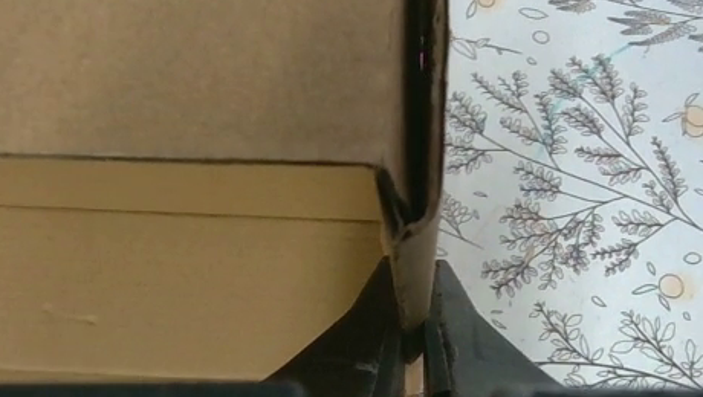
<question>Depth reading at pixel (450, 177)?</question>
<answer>Its depth is about 252 mm.</answer>
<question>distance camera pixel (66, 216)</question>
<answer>Estimated at 244 mm.</answer>
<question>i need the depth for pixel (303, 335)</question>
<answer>Around 234 mm.</answer>
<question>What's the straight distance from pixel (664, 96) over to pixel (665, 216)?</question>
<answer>About 49 mm, straight-line.</answer>
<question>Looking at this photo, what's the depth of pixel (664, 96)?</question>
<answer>It's about 252 mm away.</answer>
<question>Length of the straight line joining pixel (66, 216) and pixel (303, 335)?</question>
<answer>About 94 mm.</answer>
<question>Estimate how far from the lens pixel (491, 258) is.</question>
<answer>Close to 242 mm.</answer>
